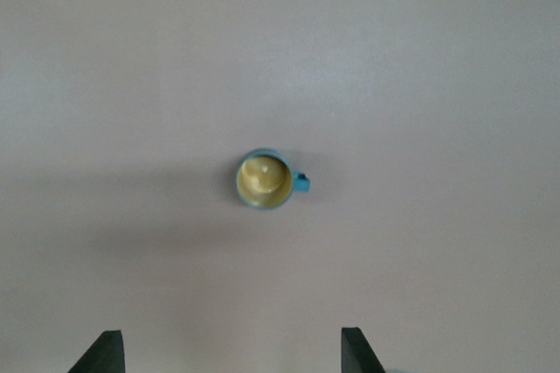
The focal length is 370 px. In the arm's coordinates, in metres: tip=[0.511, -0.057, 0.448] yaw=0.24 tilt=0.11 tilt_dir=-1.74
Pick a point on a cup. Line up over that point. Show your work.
Cup: pixel (266, 179)
Where the gripper would land: (259, 179)
Offset right in the picture ≈ 0.012 m
Offset up in the picture ≈ -0.001 m
Picture right, in the arm's axes = (cos(yaw), sin(yaw)) = (cos(0.24), sin(0.24)) = (0.971, 0.238)
Picture up, in the arm's axes = (-sin(yaw), cos(yaw)) = (-0.238, 0.971)
Move = offset right × picture right + offset up × picture up = 0.012 × (0.971, 0.238) + (-0.001) × (-0.238, 0.971) = (0.012, 0.002) m
New position = tip + move = (0.511, -0.057) + (0.012, 0.002) = (0.523, -0.055) m
Length of the move = √(0.012² + 0.002²) = 0.012 m
Already lined up (within 0.02 m)? 0.012 < 0.02, so yes
